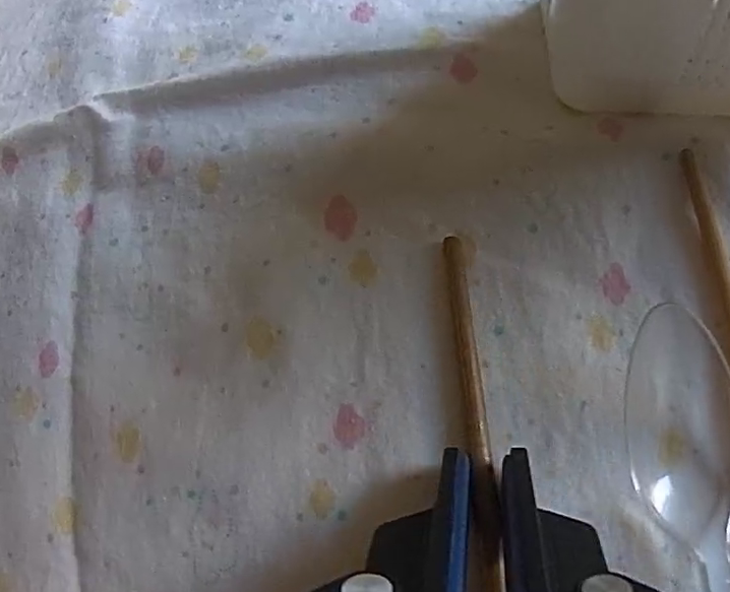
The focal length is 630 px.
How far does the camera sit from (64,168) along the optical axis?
6.80 inches

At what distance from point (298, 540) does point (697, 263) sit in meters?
0.11

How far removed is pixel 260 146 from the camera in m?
0.16

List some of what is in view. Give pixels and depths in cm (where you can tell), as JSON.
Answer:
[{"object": "white flowered cloth", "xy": [182, 111], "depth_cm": 17.1}, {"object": "clear plastic spoon", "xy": [685, 425]}, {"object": "wooden chopstick", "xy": [464, 344], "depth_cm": 13.6}]

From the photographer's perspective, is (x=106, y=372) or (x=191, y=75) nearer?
(x=106, y=372)

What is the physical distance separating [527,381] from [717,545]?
57 mm

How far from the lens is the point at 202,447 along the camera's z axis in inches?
5.43

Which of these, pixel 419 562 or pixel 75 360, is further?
pixel 75 360

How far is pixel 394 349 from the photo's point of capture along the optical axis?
138 mm

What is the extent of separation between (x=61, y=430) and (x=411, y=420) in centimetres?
9.0

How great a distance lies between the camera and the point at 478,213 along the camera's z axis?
5.72 inches

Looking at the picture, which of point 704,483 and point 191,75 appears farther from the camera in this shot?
point 191,75

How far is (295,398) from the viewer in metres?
0.14

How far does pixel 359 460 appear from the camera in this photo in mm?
132

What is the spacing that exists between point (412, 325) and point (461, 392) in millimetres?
19

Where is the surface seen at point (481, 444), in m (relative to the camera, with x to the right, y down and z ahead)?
(0.024, 0.031, 0.127)

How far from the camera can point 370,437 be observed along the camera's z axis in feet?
0.44

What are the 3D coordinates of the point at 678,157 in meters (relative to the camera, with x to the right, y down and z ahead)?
(0.077, -0.036, 0.140)
